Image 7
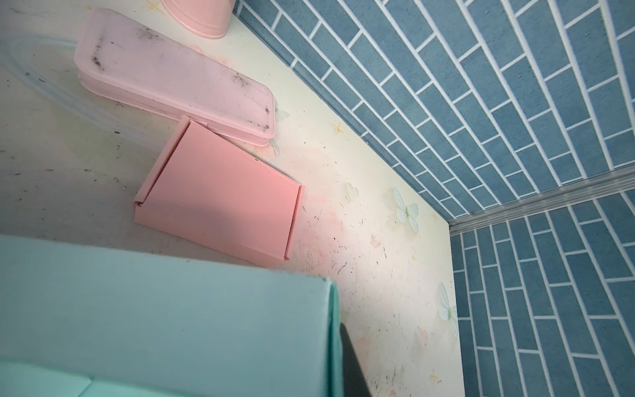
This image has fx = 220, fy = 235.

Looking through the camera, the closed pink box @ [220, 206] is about 9 inches away.
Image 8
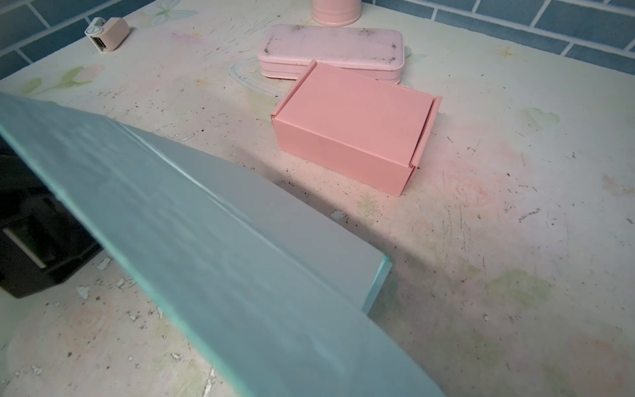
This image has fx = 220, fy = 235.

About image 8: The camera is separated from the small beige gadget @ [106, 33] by 15 inches.
